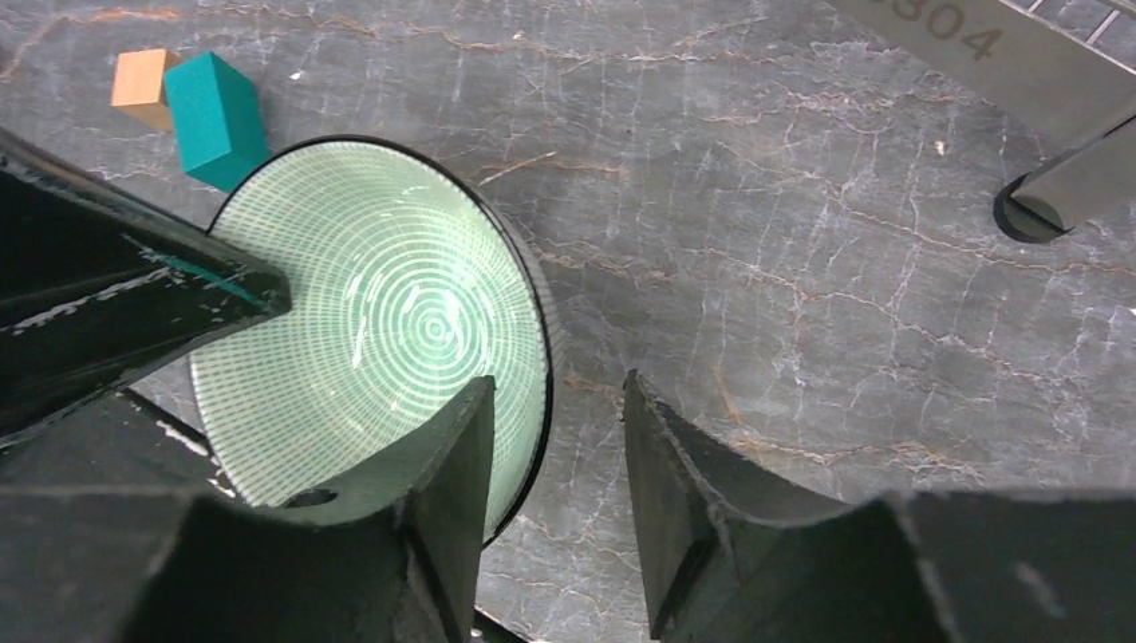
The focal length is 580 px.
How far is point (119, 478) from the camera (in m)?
0.250
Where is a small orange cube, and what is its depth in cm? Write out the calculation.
Location: (139, 70)
Endpoints: (140, 121), (150, 50)
Apparent size = sqrt((150 - 140)^2 + (121 - 50)^2) = 72 px
Real size ≈ 3.1 cm
Distance from the camera = focal length * real size / apparent size = 580 * 3.1 / 72 = 25.0 cm
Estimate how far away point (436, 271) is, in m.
0.170
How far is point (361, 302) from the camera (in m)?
0.178
